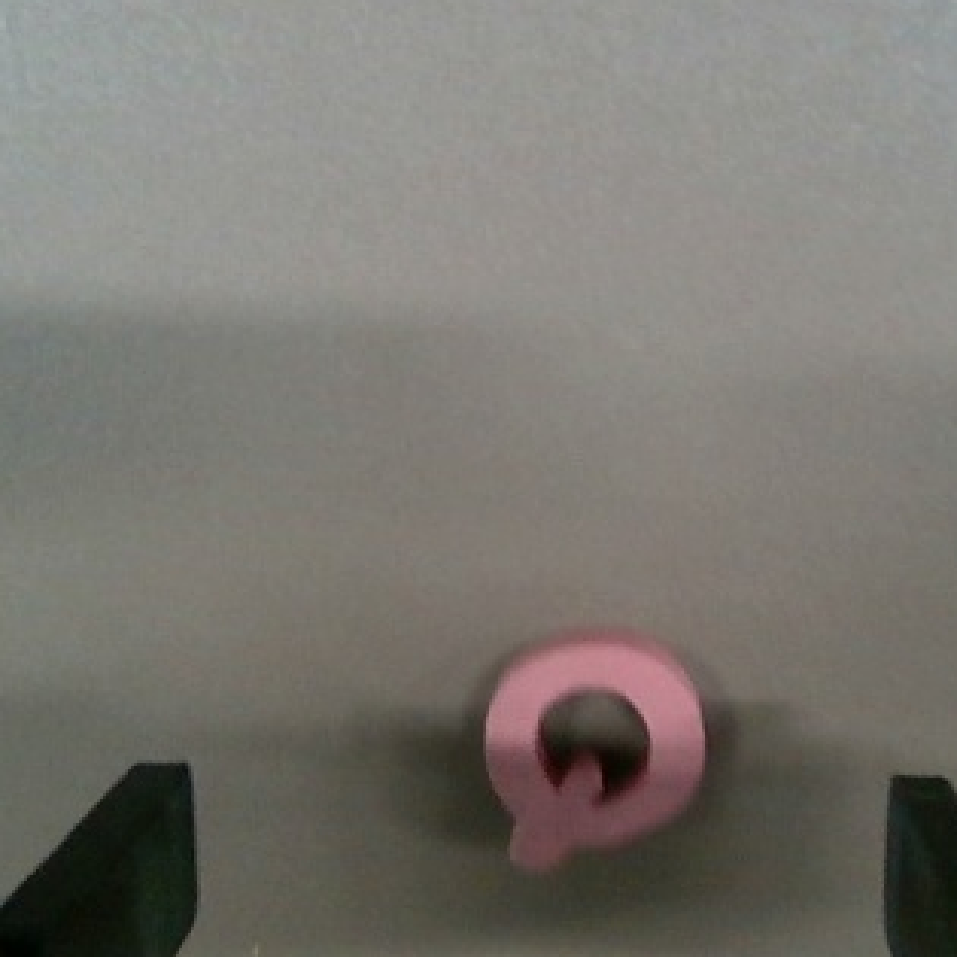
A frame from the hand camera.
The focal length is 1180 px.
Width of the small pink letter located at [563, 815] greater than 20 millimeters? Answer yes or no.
yes
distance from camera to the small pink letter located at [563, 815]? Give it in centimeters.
Depth: 17.4 centimeters.
